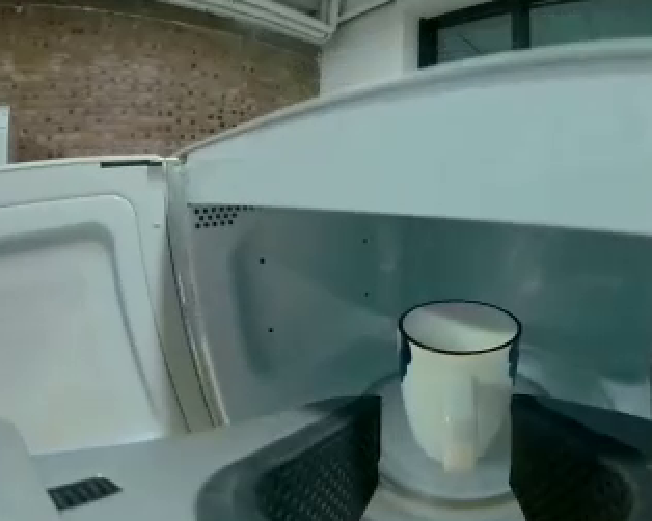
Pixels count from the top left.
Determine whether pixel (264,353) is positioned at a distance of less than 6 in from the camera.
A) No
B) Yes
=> A)
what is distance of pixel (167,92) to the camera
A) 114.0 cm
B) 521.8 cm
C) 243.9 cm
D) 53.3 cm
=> C)
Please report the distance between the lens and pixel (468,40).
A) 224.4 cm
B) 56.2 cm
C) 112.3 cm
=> A)
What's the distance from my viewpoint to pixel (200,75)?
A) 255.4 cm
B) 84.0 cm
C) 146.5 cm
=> A)
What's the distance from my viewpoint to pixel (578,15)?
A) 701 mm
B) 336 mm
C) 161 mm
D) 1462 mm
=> D)
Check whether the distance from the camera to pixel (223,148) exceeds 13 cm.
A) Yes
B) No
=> A)
